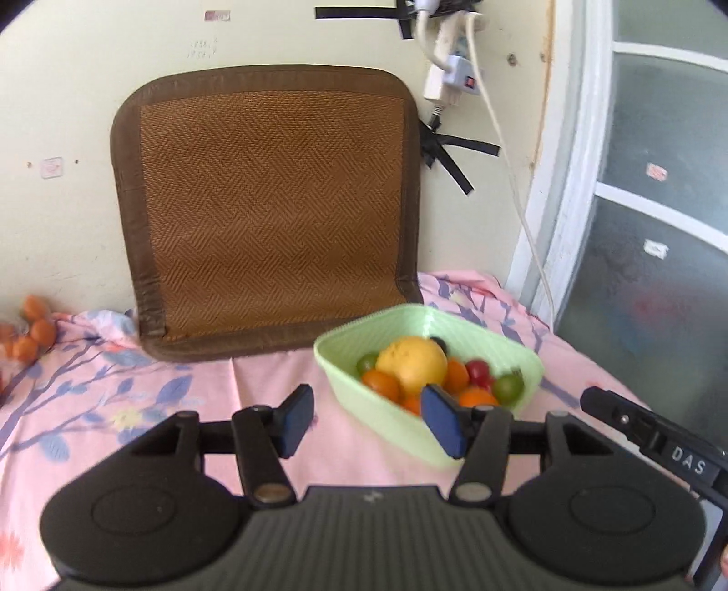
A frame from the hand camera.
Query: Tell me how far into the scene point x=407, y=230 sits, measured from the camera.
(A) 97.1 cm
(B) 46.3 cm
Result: (B)
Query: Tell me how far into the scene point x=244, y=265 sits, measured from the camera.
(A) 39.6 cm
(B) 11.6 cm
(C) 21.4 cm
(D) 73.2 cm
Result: (A)
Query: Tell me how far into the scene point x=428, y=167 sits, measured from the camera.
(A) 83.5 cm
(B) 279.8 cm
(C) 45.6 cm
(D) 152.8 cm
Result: (C)
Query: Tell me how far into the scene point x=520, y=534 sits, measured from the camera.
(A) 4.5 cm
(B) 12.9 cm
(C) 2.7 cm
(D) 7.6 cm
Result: (A)
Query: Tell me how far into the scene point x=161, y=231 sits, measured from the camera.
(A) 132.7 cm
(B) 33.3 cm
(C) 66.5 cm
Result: (B)
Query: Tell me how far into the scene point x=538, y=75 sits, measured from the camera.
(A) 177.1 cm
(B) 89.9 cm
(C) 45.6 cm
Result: (C)
